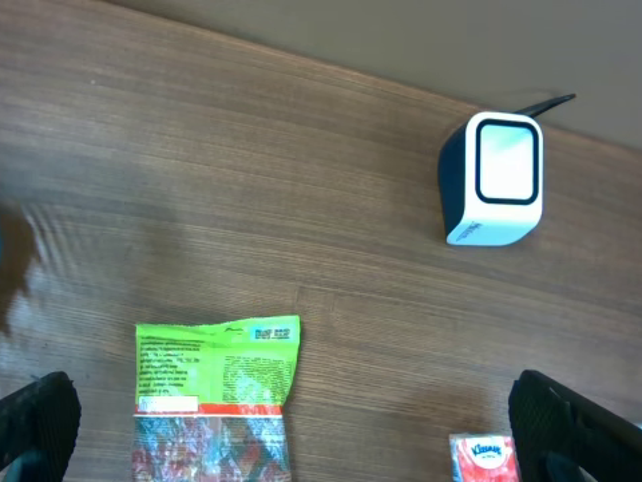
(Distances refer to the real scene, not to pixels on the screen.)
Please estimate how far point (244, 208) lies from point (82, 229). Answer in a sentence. That's roughly 15.5 centimetres.
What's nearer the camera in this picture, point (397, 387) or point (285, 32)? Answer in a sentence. I'd say point (397, 387).
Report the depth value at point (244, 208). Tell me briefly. 44.2 centimetres, roughly.
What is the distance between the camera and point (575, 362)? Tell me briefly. About 47.5 centimetres.
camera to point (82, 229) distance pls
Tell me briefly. Approximately 39.4 centimetres.
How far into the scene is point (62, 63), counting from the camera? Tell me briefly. Around 44.7 centimetres.
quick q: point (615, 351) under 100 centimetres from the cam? yes
